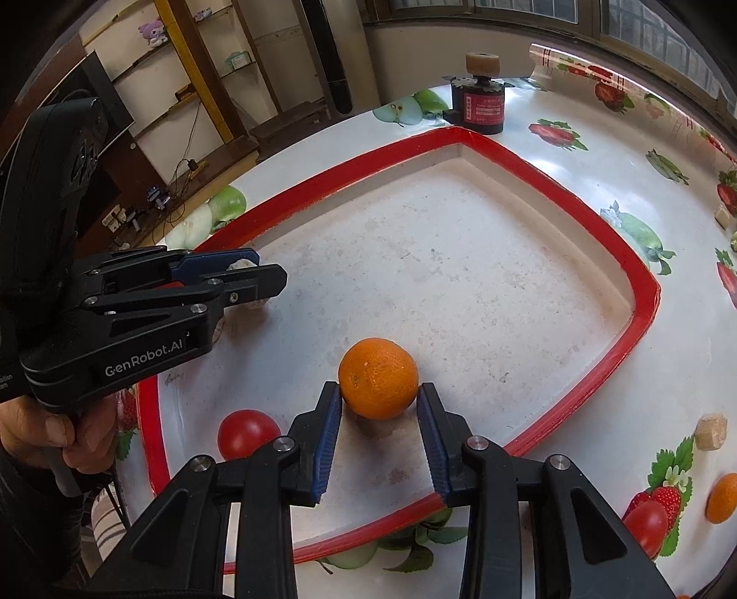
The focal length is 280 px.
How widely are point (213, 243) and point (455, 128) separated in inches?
8.43

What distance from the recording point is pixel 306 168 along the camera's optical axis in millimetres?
236

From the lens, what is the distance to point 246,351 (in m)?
0.160

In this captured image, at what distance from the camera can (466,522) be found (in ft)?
0.324

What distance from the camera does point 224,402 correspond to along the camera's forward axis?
146 millimetres

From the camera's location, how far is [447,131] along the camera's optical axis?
19.4cm

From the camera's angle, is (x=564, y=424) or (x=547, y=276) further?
(x=547, y=276)

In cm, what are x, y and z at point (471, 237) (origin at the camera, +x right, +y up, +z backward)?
(6.1, 5.1, -16.9)

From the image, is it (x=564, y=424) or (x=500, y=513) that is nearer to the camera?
(x=500, y=513)

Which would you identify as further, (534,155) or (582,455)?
(534,155)

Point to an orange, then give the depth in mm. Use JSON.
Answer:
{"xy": [379, 378], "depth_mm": 107}

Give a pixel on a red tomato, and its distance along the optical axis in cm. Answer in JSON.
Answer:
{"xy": [247, 433], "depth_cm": 10.8}

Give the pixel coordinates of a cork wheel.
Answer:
[482, 64]

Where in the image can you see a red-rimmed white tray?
(645, 295)

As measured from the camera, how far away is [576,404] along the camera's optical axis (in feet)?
0.292

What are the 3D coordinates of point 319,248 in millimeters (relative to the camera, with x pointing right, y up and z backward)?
(-38, 47, -188)

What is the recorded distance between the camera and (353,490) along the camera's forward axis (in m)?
0.114

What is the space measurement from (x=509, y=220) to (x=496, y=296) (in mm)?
64

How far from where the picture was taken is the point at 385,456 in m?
0.120

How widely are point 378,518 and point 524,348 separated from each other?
0.109m

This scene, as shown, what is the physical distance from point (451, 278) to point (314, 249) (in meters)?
0.094
